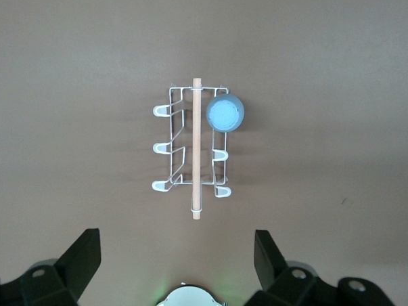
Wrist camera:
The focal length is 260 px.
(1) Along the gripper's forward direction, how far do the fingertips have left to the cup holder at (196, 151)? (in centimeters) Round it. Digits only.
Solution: 30
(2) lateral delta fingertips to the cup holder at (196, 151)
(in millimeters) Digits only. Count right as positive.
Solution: 15
